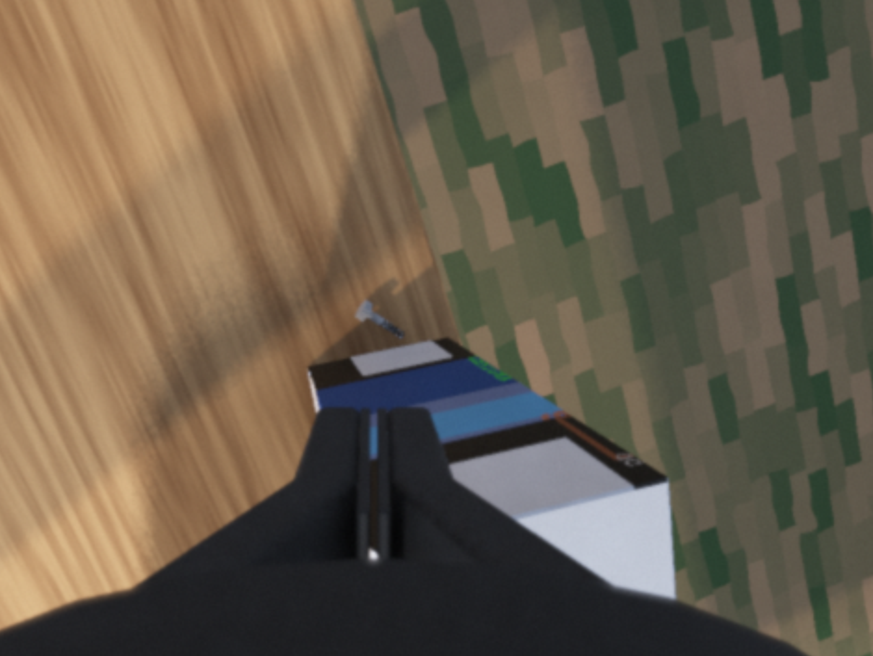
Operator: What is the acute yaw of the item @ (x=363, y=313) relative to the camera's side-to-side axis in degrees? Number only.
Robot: 35
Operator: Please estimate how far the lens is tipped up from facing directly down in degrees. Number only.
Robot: 17
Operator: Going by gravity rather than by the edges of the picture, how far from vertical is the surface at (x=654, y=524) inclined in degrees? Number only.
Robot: 90
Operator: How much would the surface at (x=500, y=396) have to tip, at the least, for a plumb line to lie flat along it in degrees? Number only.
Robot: 0
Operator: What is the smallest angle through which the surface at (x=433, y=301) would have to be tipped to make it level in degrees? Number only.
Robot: 1
